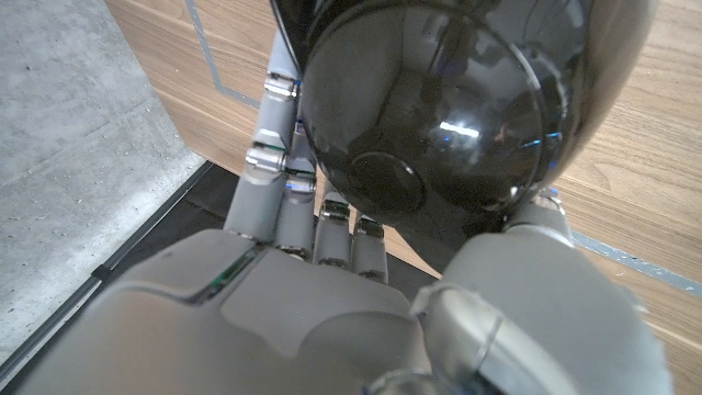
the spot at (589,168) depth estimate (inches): 9.7
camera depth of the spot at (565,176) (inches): 10.3
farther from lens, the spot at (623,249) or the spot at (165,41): spot at (165,41)
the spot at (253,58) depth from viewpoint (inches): 13.2
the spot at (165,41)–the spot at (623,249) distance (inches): 27.1
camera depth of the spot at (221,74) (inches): 15.0
